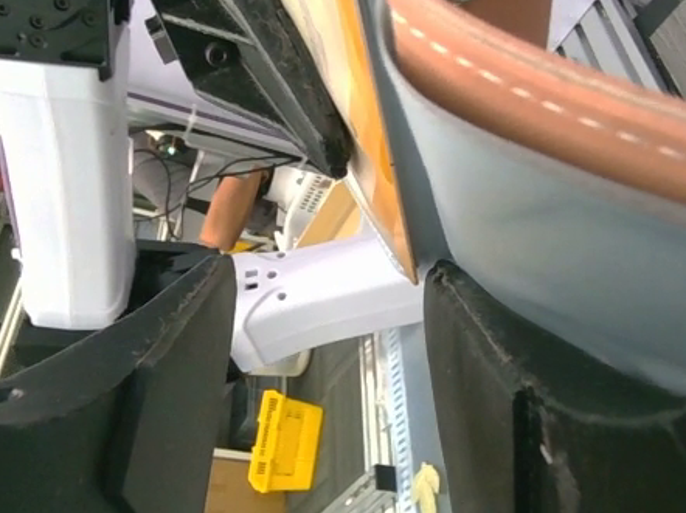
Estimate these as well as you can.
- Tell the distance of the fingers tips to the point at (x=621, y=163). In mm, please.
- 85 mm
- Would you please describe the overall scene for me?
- This is a tilted close-up view past two dark gripper fingers, with white and black robot parts nearby. A brown edge with pale stitching curves across the upper right above a smooth grey-blue surface. In the background there are a yellow bin, dark cables and metal framing over a grey floor.
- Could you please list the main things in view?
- Dark gripper fingers, white robot parts, a yellow bin, cables, a brown stitched item, a yellow glove-like item
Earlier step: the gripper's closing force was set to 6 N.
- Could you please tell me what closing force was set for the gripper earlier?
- 6 N
